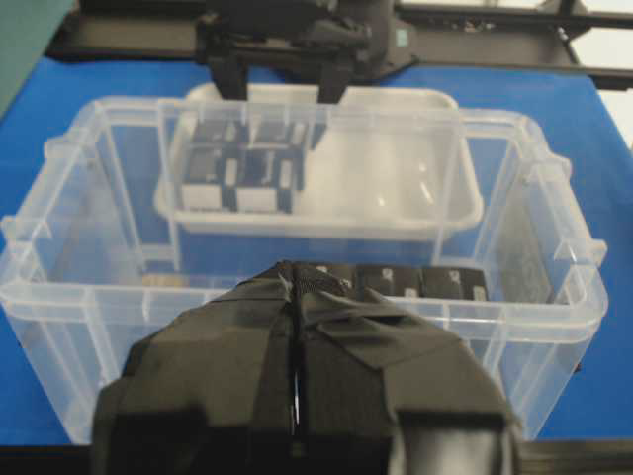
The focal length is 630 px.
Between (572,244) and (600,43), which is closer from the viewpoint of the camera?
(572,244)

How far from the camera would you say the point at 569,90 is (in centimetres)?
81.5

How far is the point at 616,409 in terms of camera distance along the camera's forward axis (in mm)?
459

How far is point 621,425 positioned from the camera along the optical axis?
0.449 m

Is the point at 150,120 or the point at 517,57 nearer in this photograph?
the point at 150,120

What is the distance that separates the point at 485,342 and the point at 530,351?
0.034 metres

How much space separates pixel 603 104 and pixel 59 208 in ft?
2.240

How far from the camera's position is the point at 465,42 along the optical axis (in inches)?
36.13

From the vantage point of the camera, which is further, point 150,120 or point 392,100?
point 392,100

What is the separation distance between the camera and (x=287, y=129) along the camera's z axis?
48.0 cm

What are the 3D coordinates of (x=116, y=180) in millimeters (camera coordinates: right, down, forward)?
(-141, -40, 470)

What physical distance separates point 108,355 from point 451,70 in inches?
25.58

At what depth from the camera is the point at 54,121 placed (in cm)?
72.8

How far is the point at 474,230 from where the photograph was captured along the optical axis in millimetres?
509

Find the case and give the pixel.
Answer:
[514, 298]

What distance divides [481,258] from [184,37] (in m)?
0.585

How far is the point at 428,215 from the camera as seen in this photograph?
1.708 feet

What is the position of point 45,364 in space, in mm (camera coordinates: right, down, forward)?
(-153, 77, 369)
